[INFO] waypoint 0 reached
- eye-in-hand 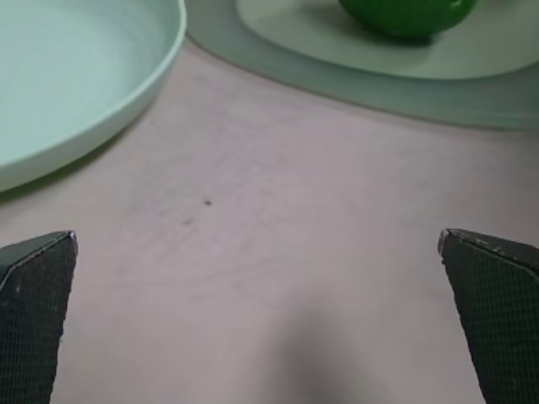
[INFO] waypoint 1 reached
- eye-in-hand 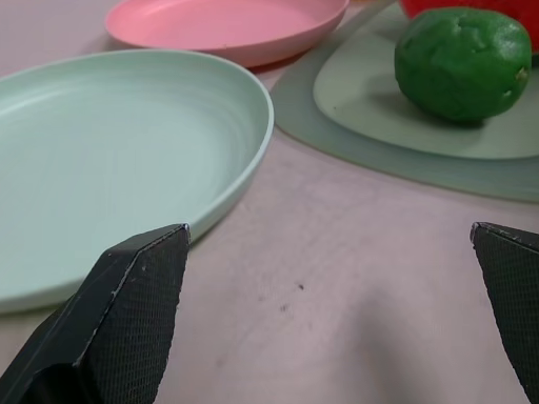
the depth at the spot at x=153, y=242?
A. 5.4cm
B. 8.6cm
B
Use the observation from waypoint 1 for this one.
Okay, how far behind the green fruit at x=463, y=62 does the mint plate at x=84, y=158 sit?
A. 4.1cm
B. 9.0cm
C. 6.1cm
A
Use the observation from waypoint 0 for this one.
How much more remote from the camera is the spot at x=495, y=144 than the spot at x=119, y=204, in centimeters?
2.9cm
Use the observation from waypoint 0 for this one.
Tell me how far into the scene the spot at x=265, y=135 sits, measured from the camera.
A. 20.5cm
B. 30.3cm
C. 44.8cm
A
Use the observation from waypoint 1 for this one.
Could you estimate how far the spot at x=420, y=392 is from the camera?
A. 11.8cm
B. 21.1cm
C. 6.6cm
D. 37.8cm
A
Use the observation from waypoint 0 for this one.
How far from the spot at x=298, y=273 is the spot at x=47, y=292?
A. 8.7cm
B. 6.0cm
A
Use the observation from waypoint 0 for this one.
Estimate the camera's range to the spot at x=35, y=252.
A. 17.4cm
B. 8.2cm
B
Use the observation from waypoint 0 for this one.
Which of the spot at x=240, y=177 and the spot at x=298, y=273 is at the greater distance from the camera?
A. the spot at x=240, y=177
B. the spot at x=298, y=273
A
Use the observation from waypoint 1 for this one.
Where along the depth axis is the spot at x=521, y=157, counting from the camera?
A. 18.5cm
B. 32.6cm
A
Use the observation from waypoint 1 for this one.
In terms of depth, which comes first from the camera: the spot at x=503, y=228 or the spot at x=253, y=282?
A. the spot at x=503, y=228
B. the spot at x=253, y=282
A
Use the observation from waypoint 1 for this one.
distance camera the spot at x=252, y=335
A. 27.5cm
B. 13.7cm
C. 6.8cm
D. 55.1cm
B
